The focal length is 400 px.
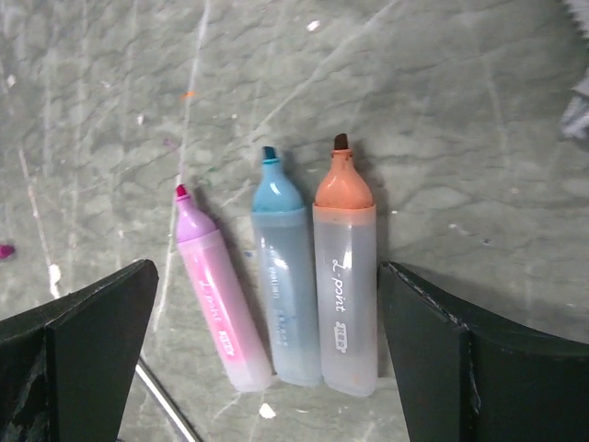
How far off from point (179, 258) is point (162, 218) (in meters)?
0.02

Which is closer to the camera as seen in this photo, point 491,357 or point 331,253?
point 491,357

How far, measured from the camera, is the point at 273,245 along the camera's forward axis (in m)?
0.16

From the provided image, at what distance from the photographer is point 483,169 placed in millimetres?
129

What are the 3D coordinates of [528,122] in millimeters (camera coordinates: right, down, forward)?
(70, -29, 120)

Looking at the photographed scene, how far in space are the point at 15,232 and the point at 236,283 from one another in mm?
201

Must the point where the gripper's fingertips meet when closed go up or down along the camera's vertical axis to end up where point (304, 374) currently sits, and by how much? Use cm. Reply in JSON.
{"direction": "down", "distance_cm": 4.7}

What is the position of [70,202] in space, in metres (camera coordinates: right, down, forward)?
(-0.138, -0.012, 0.240)

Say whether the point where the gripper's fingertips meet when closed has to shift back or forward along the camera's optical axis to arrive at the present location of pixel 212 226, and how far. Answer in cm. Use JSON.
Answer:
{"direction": "forward", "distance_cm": 3.2}

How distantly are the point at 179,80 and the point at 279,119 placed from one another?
0.178 feet

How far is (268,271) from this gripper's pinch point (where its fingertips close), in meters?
0.02

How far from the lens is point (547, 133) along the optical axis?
0.12m

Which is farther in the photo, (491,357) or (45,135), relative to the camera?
(45,135)

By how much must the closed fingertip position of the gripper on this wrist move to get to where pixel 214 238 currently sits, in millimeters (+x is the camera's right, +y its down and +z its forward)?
(-26, -10, 31)

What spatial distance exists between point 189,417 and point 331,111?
20.1 cm

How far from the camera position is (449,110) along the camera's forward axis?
129 mm

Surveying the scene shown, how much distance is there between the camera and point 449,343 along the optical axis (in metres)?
0.09

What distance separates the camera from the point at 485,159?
129 millimetres

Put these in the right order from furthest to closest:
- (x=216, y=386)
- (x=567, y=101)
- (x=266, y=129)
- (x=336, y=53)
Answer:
(x=216, y=386) → (x=266, y=129) → (x=336, y=53) → (x=567, y=101)

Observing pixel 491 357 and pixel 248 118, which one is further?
pixel 248 118

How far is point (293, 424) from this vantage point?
0.20m

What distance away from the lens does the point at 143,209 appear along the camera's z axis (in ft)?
0.69

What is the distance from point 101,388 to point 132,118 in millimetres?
136

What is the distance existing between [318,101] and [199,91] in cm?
5.7

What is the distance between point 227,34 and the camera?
15.9 cm

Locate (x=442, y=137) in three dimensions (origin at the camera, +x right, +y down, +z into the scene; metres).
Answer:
(0.048, -0.027, 0.132)

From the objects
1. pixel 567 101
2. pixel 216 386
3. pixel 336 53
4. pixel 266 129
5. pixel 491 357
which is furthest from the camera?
pixel 216 386
